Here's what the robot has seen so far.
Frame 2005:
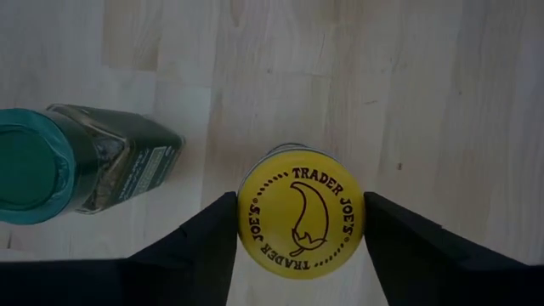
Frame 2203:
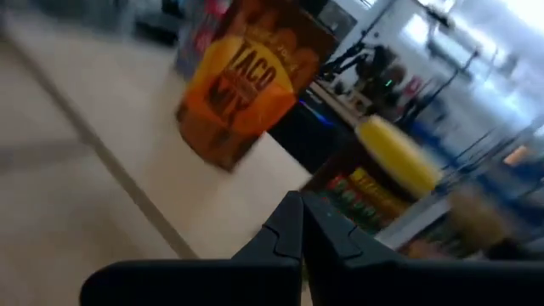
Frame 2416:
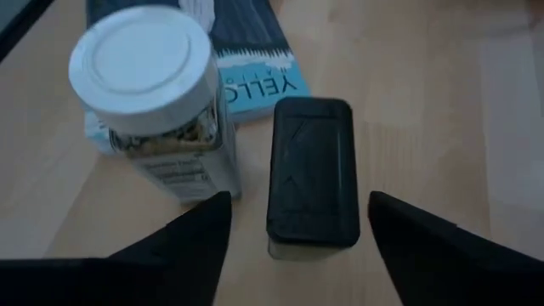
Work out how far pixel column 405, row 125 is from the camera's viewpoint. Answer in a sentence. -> That's 0.198 m.
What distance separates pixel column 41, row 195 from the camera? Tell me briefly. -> Close to 0.178 m.
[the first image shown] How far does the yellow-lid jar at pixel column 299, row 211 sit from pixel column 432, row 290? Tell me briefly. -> roughly 0.047 m
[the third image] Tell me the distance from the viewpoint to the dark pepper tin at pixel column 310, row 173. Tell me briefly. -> Maybe 0.095 m.
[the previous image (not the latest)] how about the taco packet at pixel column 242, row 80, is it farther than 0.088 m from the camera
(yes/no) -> Yes
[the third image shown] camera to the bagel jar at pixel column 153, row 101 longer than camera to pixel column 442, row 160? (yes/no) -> No
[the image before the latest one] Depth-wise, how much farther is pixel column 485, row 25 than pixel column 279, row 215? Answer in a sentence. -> It's 2.285 m deeper.
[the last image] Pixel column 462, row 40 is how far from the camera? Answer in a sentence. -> Pixel column 462, row 40 sits about 0.232 m away.
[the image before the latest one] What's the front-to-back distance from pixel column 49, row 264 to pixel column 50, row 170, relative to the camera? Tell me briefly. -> 0.057 m farther.
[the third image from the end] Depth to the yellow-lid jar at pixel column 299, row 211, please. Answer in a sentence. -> I'd say 0.099 m.
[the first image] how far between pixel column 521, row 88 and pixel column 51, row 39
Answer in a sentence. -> It comes to 0.348 m.
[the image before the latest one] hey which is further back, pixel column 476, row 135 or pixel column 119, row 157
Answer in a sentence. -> Pixel column 476, row 135 is more distant.
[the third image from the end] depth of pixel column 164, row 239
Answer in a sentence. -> That's 0.066 m.
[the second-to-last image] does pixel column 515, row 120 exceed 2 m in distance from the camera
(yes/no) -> Yes
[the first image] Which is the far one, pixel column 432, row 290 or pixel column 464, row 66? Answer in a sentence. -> Pixel column 464, row 66 lies farther out.
